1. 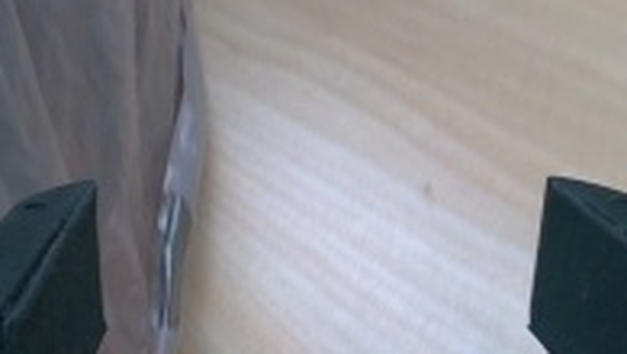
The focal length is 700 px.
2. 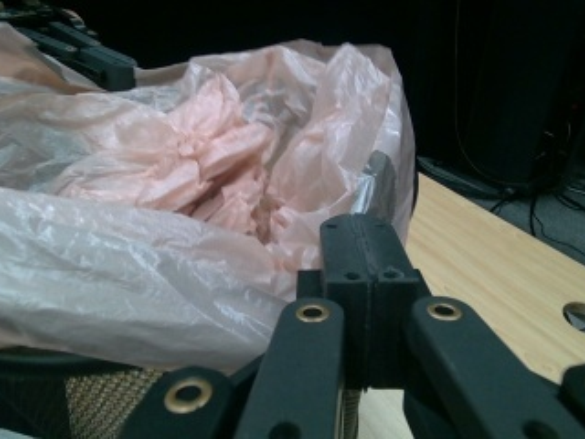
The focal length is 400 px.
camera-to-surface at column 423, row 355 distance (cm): 6.5
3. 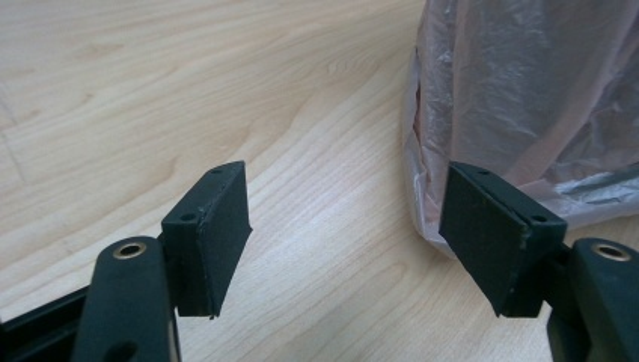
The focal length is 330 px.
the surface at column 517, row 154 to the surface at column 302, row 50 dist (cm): 22.0
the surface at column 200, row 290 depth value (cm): 7.4
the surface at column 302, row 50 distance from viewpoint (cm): 29.6
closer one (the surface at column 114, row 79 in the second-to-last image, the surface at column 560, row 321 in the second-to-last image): surface at column 114, row 79 in the second-to-last image
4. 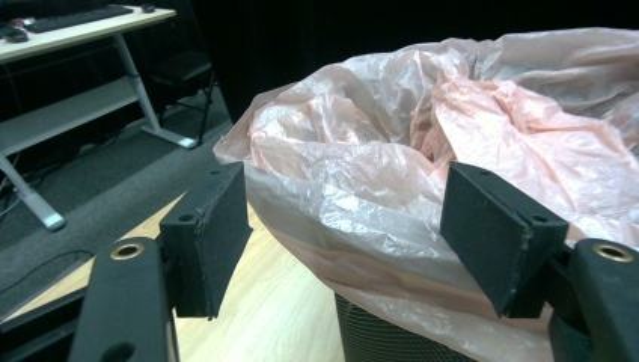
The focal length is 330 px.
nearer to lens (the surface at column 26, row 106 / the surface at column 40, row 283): surface at column 40, row 283
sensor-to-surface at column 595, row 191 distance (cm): 15.9
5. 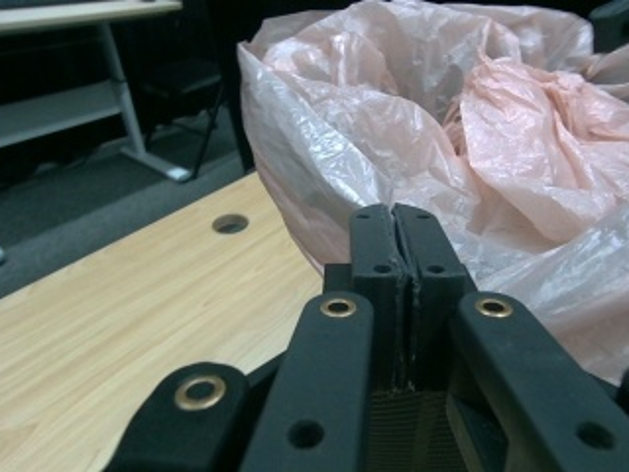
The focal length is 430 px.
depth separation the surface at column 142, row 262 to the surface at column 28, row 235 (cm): 113.8
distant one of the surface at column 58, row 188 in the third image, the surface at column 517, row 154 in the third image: surface at column 58, row 188 in the third image
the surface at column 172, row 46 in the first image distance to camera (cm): 23.8
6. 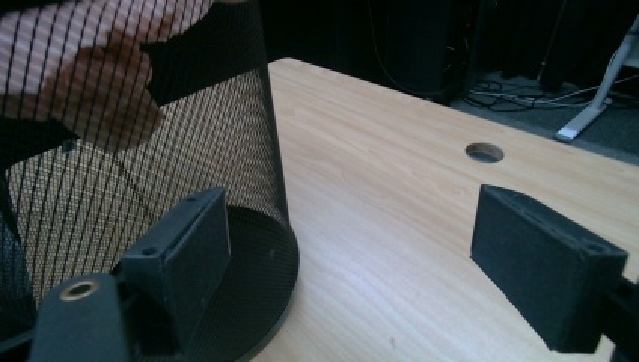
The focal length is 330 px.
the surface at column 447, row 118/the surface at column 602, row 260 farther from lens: surface at column 447, row 118
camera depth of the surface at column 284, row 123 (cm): 56.2
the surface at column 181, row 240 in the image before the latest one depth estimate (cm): 57.5
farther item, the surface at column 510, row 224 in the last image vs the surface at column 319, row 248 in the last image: surface at column 319, row 248 in the last image
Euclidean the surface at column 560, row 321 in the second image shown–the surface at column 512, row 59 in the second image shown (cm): 134.6
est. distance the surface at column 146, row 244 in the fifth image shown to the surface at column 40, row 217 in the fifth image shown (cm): 147.5
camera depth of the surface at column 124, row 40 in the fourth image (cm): 181.5
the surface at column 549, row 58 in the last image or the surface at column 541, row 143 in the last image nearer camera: surface at column 541, row 143 in the last image
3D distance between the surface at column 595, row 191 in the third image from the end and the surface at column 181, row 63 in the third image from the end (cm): 207.6
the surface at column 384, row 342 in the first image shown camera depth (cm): 18.5
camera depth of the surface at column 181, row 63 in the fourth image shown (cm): 188.2
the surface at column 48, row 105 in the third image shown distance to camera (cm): 21.9
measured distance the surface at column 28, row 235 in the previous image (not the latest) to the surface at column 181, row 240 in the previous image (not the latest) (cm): 141.0
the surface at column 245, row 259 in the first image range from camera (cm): 20.4
